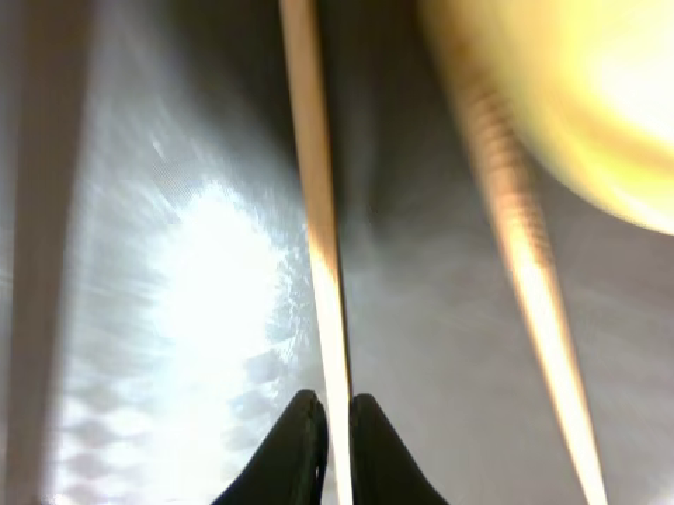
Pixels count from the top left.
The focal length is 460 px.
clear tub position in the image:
Not in view
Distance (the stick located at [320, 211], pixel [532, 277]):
0.06 meters
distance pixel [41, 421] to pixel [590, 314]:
0.18 meters
